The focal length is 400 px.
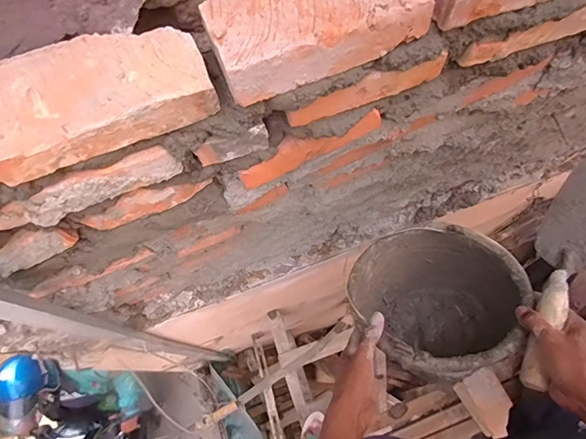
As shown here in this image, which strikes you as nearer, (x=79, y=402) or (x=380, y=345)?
(x=380, y=345)

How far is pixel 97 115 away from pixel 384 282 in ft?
1.798

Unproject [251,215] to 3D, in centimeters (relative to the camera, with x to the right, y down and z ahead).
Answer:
(-5.6, -0.6, 54.9)

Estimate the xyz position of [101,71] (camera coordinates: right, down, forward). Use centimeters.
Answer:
(-15.0, -11.6, 32.1)

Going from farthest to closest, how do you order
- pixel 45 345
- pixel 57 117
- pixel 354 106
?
pixel 45 345 → pixel 354 106 → pixel 57 117

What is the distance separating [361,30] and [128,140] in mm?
208

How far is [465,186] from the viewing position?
855 mm

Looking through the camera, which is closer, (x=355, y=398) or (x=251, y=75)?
(x=251, y=75)

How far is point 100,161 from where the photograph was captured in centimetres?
34.9

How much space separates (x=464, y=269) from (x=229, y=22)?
1.895ft

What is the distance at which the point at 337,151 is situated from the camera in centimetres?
46.8

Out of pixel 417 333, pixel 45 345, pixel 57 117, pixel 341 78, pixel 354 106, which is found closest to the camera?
pixel 57 117

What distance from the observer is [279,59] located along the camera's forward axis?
1.035ft

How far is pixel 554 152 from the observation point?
876 mm

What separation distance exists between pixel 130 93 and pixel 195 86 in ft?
0.164

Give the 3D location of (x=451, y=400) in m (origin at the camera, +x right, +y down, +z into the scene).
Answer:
(0.452, 0.516, 1.144)

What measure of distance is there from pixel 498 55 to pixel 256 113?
0.253m

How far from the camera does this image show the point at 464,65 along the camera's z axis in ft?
1.315

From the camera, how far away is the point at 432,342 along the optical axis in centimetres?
70.1

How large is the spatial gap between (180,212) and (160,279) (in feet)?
0.854

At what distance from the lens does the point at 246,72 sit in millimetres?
315

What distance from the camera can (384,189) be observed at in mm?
685

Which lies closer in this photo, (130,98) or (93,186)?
(130,98)
